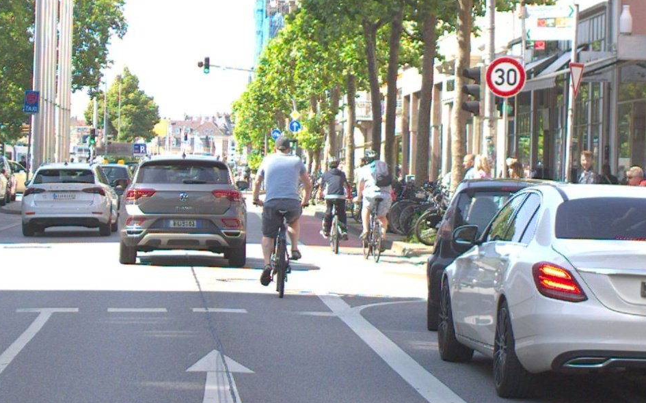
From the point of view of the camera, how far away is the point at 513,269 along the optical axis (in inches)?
639

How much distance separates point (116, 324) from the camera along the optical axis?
2112 cm

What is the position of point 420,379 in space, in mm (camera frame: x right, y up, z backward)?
(690, -1254, -16671)

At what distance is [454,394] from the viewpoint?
15599 millimetres

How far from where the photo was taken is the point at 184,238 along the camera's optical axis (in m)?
31.7

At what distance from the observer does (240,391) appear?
15161 millimetres

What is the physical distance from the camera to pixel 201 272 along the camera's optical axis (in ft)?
98.5

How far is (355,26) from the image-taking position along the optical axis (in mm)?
63693

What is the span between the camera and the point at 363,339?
66.5ft

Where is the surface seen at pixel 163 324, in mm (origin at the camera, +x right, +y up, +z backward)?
(-1450, -1111, -21174)

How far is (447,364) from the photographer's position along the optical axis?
59.2 ft
